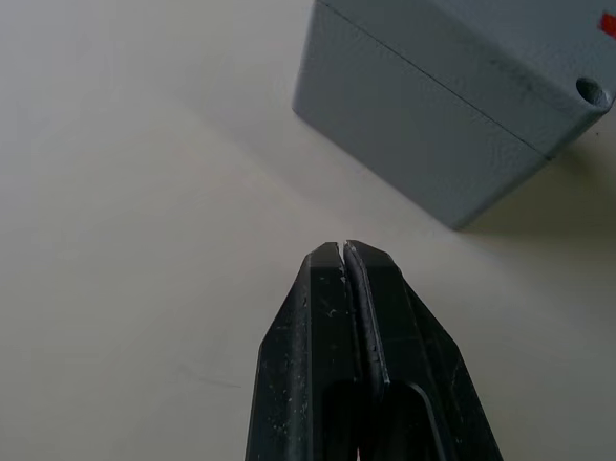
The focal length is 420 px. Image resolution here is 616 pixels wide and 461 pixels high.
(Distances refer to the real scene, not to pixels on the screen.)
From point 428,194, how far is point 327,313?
7.5 cm

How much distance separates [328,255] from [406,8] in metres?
0.055

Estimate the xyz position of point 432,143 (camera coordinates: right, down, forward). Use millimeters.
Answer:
(34, -24, 111)

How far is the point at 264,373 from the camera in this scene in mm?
60

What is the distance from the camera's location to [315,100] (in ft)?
0.417

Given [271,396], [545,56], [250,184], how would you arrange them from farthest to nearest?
1. [250,184]
2. [545,56]
3. [271,396]

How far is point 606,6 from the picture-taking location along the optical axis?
0.323ft

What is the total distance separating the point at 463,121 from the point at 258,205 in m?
0.061

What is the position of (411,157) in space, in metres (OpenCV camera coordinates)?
(0.030, -0.021, 0.121)

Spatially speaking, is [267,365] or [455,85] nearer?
[267,365]

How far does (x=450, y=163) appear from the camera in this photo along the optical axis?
0.371ft

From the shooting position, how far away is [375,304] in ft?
0.220

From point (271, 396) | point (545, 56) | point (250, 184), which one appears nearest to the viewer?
point (271, 396)

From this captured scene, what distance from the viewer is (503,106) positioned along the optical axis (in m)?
0.092

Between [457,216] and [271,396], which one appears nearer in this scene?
[271,396]

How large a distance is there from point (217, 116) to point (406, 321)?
3.83 inches

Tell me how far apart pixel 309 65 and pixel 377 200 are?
4.7cm

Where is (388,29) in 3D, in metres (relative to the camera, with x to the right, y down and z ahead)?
(0.018, -0.046, 0.093)

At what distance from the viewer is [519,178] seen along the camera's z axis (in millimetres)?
103

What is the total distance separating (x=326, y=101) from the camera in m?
0.124

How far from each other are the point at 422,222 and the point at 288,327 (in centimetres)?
7.3

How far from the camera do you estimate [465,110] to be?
97mm

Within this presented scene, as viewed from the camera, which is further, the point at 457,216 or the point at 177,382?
the point at 457,216
